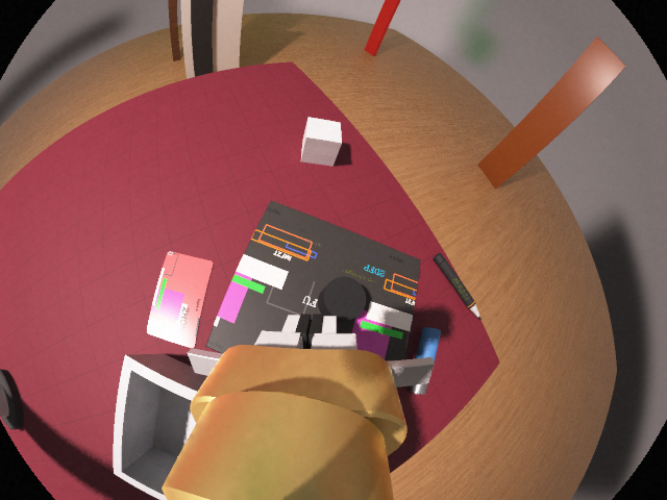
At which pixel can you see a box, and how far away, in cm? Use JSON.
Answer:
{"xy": [300, 274], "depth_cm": 20.3}

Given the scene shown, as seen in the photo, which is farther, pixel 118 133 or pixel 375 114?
pixel 375 114

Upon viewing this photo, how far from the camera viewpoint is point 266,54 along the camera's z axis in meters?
1.57

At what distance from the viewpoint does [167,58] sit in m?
1.31

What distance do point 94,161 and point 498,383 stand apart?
67.83 inches

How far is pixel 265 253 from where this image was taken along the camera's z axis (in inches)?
7.95

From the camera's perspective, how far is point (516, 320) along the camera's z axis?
1119 millimetres

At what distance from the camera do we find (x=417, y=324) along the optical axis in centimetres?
23.7

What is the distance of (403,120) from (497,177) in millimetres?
902

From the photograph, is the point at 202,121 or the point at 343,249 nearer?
the point at 343,249

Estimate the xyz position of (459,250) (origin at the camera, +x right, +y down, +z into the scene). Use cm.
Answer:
(70.4, 0.3, 117.6)

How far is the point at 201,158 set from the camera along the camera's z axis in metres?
0.25

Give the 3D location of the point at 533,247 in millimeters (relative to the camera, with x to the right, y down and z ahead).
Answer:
(1699, -22, 1470)

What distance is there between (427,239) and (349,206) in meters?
0.11

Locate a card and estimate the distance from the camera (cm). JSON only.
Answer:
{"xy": [179, 299], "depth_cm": 18.3}

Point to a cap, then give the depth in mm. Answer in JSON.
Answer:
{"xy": [342, 299], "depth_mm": 178}

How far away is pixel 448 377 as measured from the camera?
0.22 metres

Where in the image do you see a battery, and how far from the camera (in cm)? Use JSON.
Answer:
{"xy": [426, 350], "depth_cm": 20.8}

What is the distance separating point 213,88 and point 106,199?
0.26m

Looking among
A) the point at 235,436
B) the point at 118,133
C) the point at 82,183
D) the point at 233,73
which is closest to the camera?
the point at 235,436

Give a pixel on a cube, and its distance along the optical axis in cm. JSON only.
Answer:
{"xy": [321, 142], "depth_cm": 25.1}

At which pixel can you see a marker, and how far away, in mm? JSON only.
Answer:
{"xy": [456, 283], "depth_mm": 258}

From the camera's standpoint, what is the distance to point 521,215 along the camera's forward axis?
158.7cm
